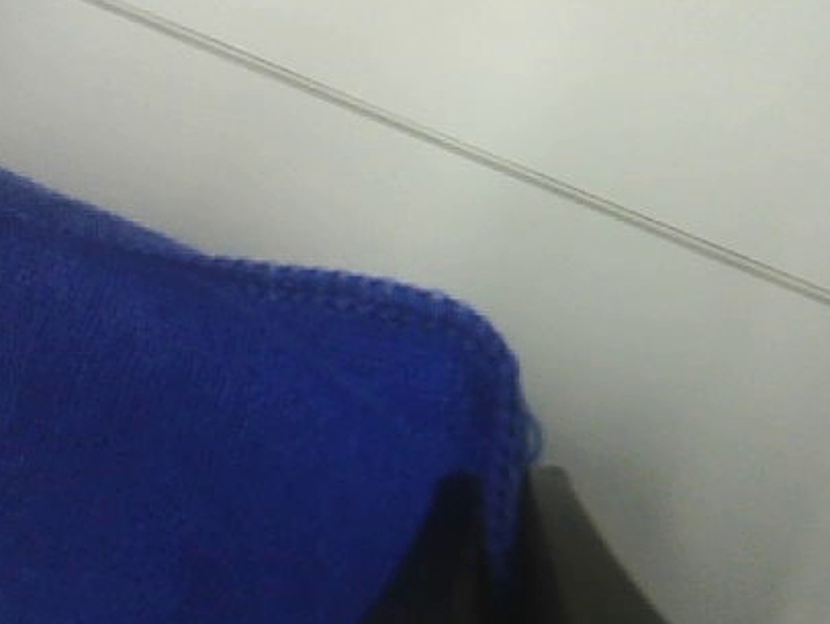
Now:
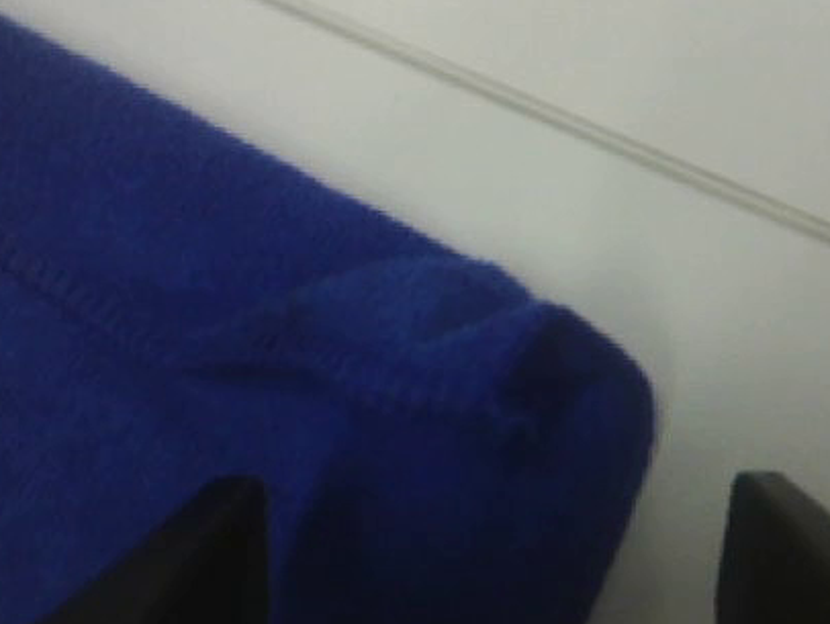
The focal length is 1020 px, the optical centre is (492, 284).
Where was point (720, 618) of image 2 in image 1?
on the gripper
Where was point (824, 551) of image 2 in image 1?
on the gripper
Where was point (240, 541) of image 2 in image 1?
on the gripper
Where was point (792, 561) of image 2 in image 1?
on the gripper
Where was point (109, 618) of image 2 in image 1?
on the gripper
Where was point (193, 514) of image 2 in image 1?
on the gripper
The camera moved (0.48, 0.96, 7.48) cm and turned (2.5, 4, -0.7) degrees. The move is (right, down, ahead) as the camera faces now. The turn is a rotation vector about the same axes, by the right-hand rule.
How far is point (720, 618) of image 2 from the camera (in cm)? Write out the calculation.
Match in image 1: it moves with the camera, so can't triangulate
Estimated depth: about 12.3 cm
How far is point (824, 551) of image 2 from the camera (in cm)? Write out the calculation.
Match in image 1: it moves with the camera, so can't triangulate
Estimated depth: about 9.7 cm
